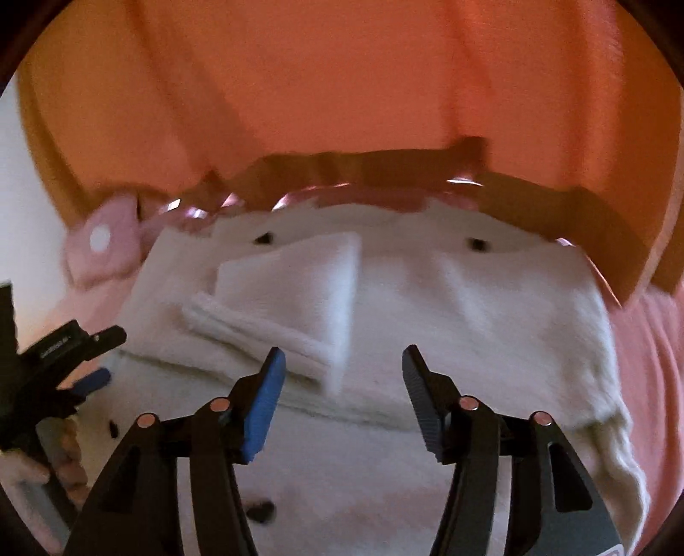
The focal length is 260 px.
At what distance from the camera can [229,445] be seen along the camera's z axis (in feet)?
0.21

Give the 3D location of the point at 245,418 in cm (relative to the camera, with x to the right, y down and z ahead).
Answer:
(-3.1, 4.3, 7.3)

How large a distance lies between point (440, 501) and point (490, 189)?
28.2cm

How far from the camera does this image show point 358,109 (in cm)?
20.4

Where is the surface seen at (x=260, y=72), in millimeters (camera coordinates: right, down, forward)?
(-75, -194, 174)

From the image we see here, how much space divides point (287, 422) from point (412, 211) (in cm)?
25.7

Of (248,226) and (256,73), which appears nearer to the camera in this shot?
(256,73)

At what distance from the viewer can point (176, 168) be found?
0.27 meters

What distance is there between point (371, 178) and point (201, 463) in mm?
289

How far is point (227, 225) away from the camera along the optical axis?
1.115 ft

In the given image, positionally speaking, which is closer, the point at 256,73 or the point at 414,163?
the point at 256,73

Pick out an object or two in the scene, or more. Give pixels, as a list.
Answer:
- cream sweater (428, 308)

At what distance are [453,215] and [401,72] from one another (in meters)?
0.16

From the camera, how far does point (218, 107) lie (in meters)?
0.20

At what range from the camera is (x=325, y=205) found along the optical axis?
30.8cm

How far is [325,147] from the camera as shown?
0.809ft

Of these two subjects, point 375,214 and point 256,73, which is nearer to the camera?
point 256,73

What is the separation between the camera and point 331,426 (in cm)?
18.6
